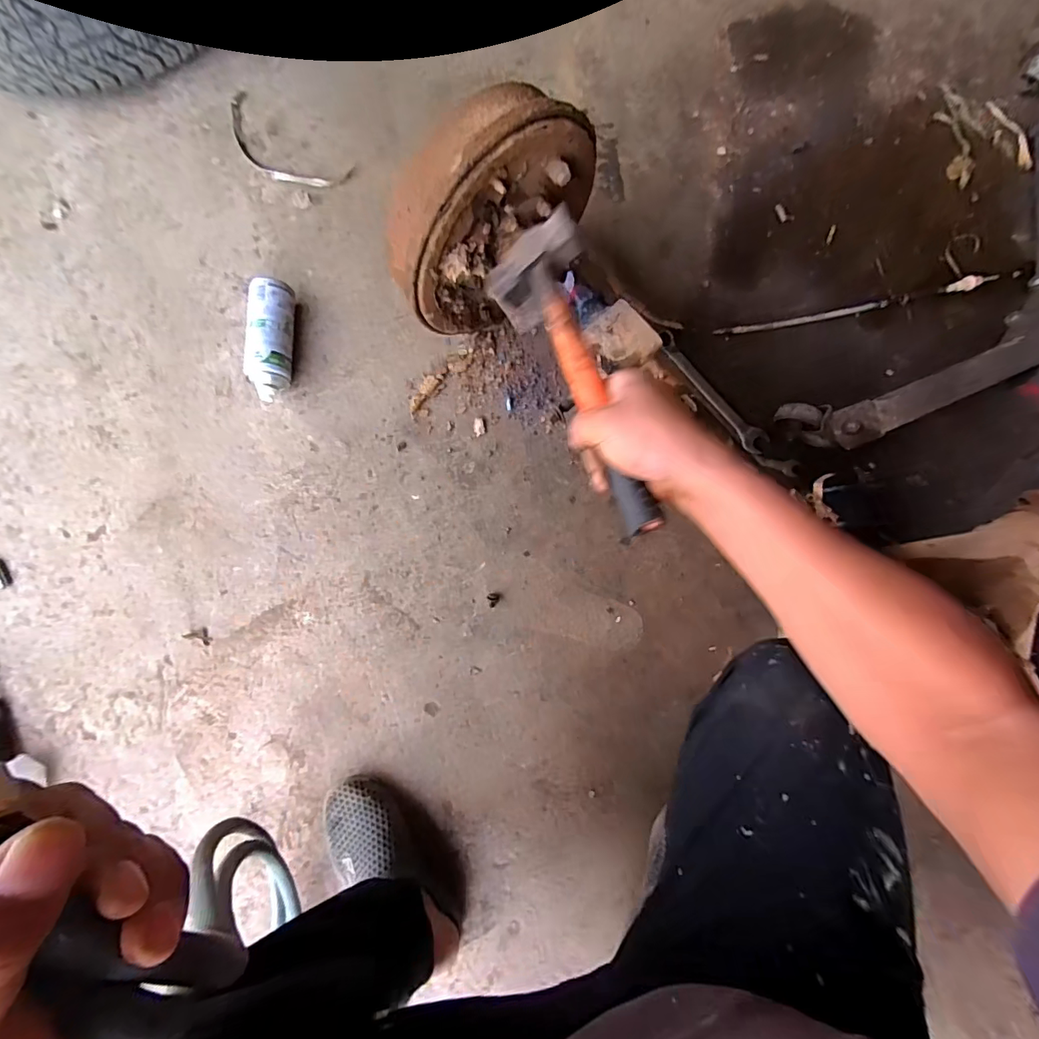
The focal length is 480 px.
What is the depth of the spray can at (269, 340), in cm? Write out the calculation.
Opposite edges: (272, 278), (266, 401)
True span across the view ≈ 19.8 cm
Span in the image = √((272 - 266)² + (401 - 278)²) = 123 px
Depth = focal length × true span / span in the image = 480 × 19.8 / 123 = 77.3 cm
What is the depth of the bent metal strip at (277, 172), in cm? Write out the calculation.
Opposite edges: (230, 100), (347, 182)
True span across the view ≈ 25.2 cm
Span in the image = √((347 - 230)² + (182 - 100)²) = 143 px
Depth = focal length × true span / span in the image = 480 × 25.2 / 143 = 84.6 cm
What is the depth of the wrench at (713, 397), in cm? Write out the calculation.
Opposite edges: (662, 348), (762, 449)
True span across the view ≈ 23.5 cm
Span in the image = √((762 - 662)² + (449 - 348)²) = 142 px
Depth = focal length × true span / span in the image = 480 × 23.5 / 142 = 79.4 cm
